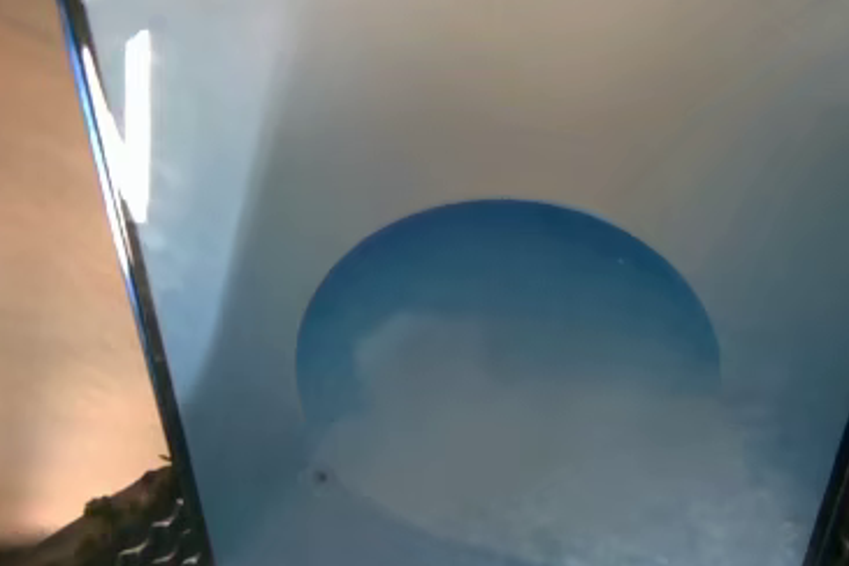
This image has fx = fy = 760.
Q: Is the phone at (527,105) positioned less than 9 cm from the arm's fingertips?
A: Yes.
